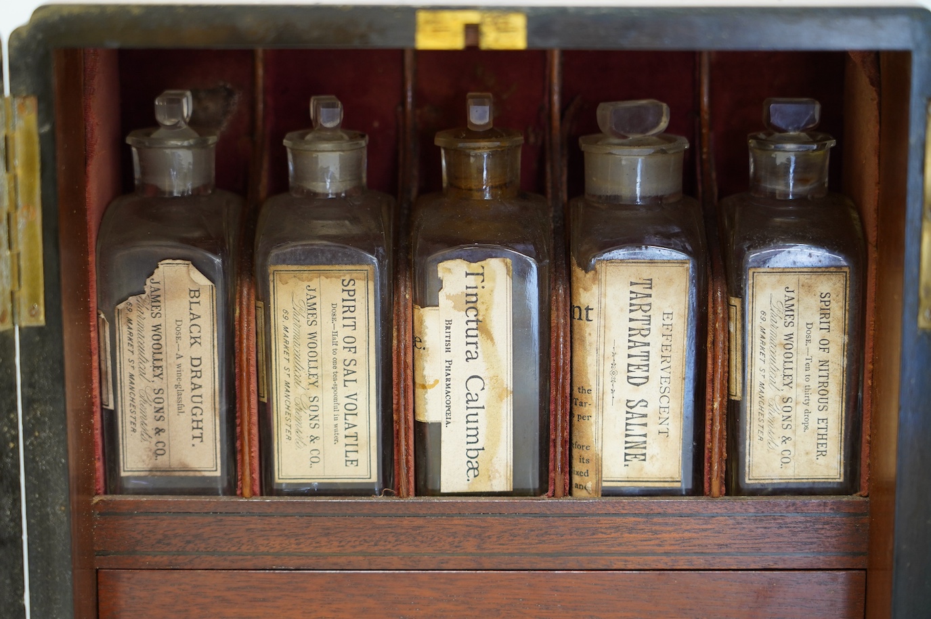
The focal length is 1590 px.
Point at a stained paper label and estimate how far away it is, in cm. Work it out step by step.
Pixel: (628, 374)
Edge pixels: (621, 486), (636, 261)
Span in the image = √((636 - 621)² + (486 - 261)²) = 225 px
True span ≈ 7.5 cm
Distance from the camera = focal length · true span / span in the image = 1590 · 7.5 / 225 = 53.0 cm
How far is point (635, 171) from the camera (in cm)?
53.8
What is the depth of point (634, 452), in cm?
53.7
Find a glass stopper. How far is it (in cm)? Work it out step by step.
Pixel: (632, 118)
Edge pixels: (598, 119), (668, 116)
Span in the image = √((668 - 598)² + (119 - 116)²) = 70 px
True span ≈ 2.4 cm
Distance from the camera = focal length · true span / span in the image = 1590 · 2.4 / 70 = 54.5 cm
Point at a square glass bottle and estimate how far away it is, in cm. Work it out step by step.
Pixel: (481, 319)
Edge pixels: (481, 93), (481, 492)
Span in the image = 492 - 93 = 399 px
True span ≈ 13.4 cm
Distance from the camera = focal length · true span / span in the image = 1590 · 13.4 / 399 = 53.4 cm
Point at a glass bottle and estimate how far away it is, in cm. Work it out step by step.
Pixel: (169, 316)
Edge pixels: (166, 492), (172, 91)
Span in the image = √((172 - 166)² + (492 - 91)²) = 401 px
True span ≈ 13.5 cm
Distance from the camera = focal length · true span / span in the image = 1590 · 13.5 / 401 = 53.5 cm
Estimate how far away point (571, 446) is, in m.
0.542
